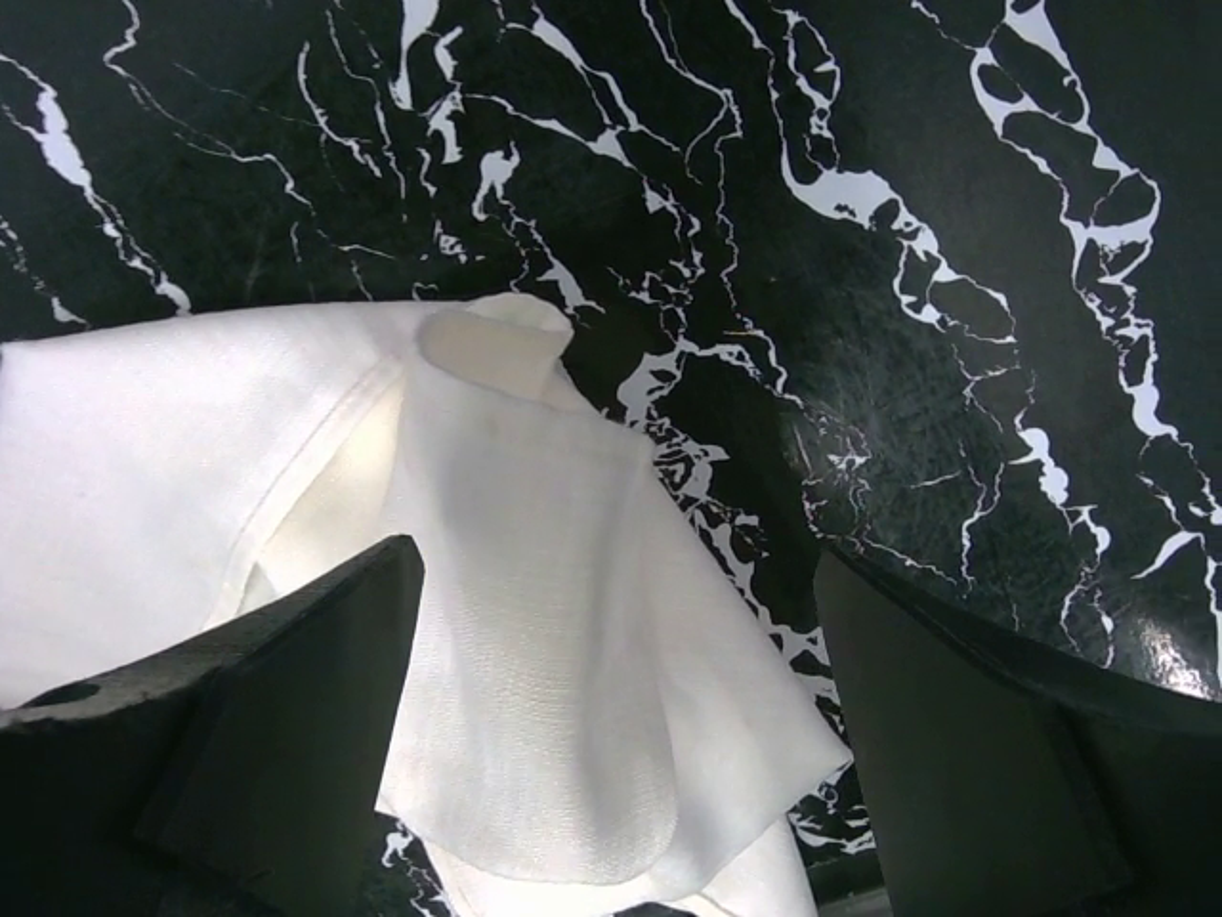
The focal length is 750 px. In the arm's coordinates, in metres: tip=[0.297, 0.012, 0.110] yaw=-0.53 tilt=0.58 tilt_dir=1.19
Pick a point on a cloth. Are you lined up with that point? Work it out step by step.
Cloth: at (608, 740)
Where the gripper would land: (627, 497)
Gap right in the picture ≈ -0.005 m
Gap up in the picture ≈ -0.059 m
Picture right, in the arm's axes = (cos(yaw), sin(yaw)) = (cos(-0.53), sin(-0.53)) = (0.863, -0.506)
Picture up, in the arm's axes = (-sin(yaw), cos(yaw)) = (0.506, 0.863)
Move = gap right × picture right + gap up × picture up = -0.005 × (0.863, -0.506) + (-0.059) × (0.506, 0.863) = (-0.034, -0.048) m
Goal = tip + move = (0.297, 0.012) + (-0.034, -0.048) = (0.263, -0.036) m
Distance to move = √((-0.034)² + (-0.048)²) = 0.059 m
Lined up (within 0.02 m)? 0.059 ≥ 0.02, so no
